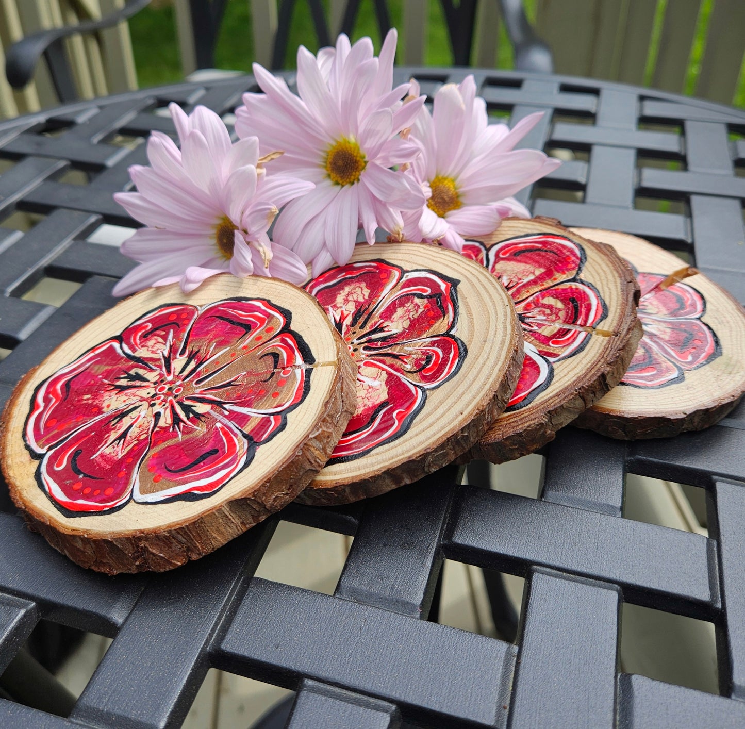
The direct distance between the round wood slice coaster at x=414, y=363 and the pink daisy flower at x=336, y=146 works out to 8.8 cm.
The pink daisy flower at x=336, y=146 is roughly 7.4 cm across.
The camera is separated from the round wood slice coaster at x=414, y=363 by 33.4 cm.
